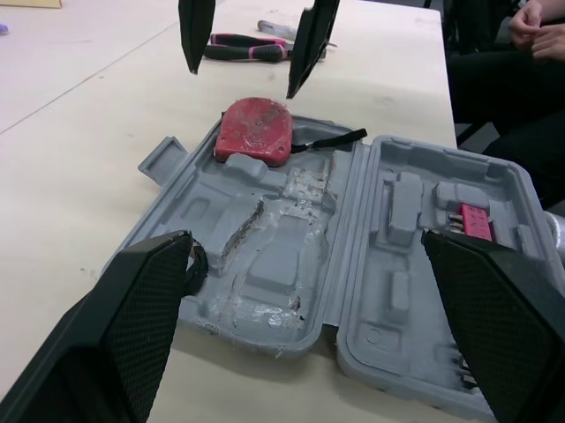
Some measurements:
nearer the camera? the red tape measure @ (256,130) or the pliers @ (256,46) red tape measure
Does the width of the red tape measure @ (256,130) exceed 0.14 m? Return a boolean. False
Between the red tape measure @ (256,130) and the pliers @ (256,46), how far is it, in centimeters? 23.1
